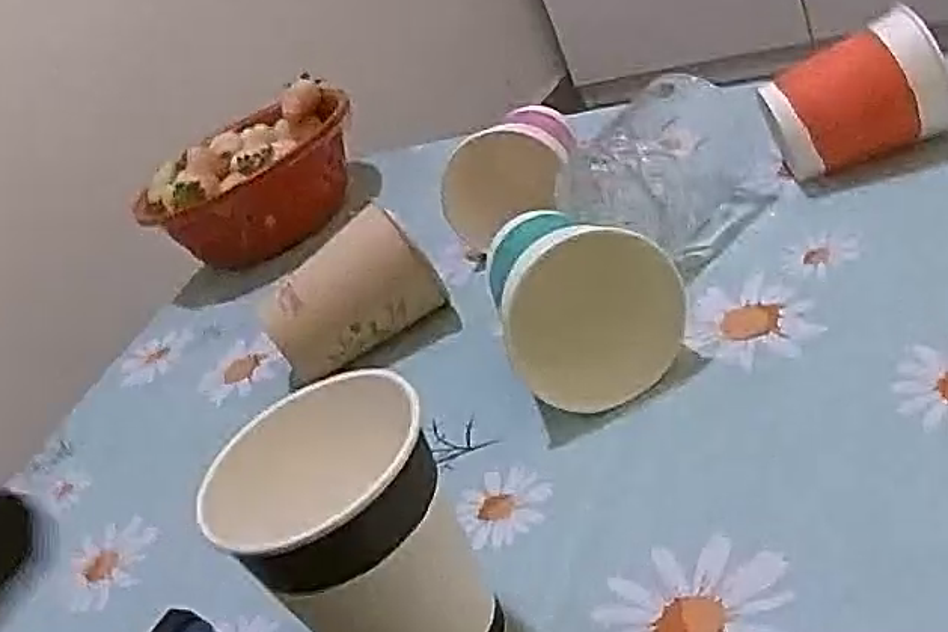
Suppose each object is pasted where the other one was. Is the teal-banded cup located at (588, 300) now to the left or right of the black-banded white paper cup located at (371, 573)?
Left
If the camera image is displayed rotated a half-turn, which side, left or right, would the tan cup located at (371, 281) be on relative to the teal-banded cup located at (588, 300)?
Right
